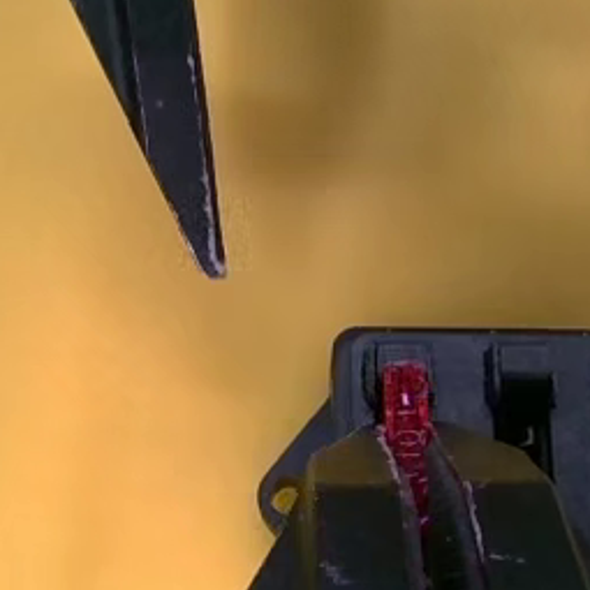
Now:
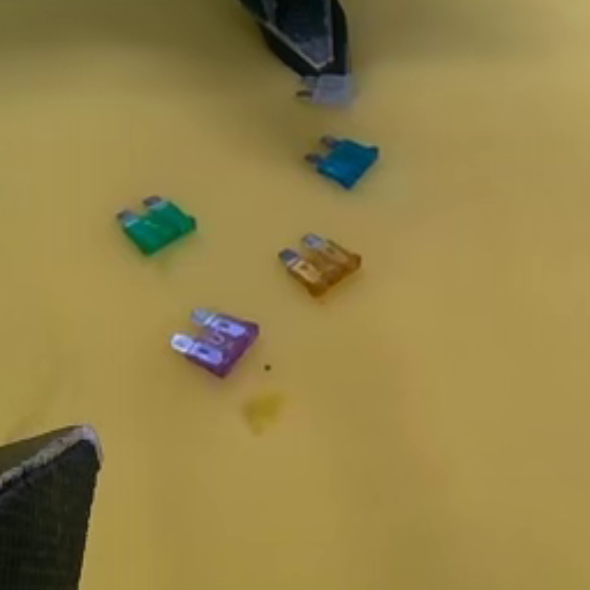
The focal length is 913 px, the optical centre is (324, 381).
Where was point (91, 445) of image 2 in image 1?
on the gripper
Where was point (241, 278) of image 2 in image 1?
out of view
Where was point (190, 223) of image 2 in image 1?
out of view
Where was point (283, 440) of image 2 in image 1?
out of view
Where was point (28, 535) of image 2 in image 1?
on the gripper
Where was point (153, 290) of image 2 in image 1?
out of view
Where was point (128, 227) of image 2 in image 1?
out of view
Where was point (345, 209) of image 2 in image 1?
out of view
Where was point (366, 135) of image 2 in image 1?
out of view
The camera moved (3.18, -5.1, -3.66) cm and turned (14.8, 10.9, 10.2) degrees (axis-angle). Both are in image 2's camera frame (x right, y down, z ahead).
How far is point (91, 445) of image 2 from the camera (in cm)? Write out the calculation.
Match in image 1: it moves with the camera, so can't triangulate
Estimated depth ≈ 10.2 cm
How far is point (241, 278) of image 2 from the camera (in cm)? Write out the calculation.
Match in image 1: out of view, so can't triangulate
Estimated depth ≈ 27.0 cm
